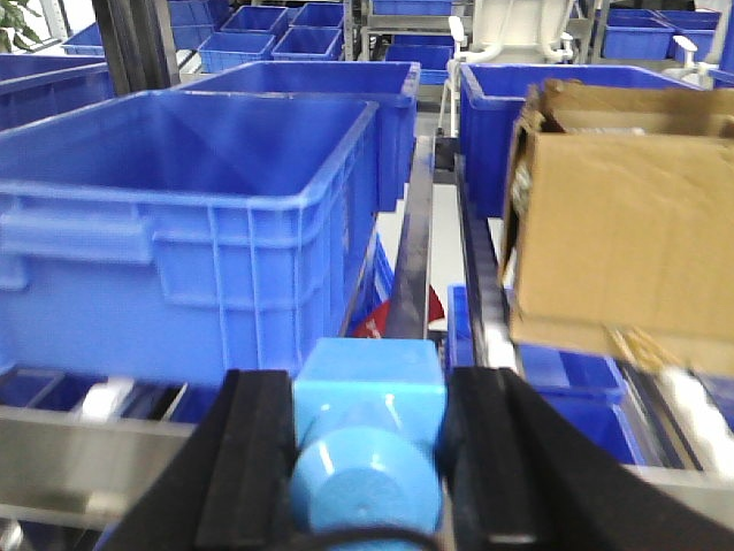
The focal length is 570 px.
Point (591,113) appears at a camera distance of seventy centimetres.
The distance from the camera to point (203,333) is forty-three centimetres.
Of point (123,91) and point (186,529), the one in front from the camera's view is point (186,529).
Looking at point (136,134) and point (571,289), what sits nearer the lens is point (571,289).
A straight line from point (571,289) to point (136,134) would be fifty-six centimetres long.
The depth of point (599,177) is forty-five centimetres.
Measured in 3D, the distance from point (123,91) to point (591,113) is seventy-nine centimetres.
